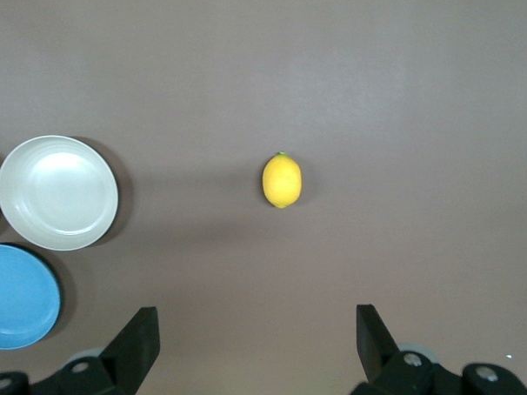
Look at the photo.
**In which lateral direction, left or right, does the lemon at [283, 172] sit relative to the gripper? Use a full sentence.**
With the gripper as reference, the lemon at [283, 172] sits to the right.

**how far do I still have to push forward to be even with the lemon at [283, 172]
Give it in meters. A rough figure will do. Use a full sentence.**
Measured along the approach axis, the fingertips are short of the lemon at [283, 172] by 0.37 m.

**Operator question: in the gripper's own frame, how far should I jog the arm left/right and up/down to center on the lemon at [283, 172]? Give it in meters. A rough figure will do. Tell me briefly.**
Shift 0.02 m right and 0.04 m up.

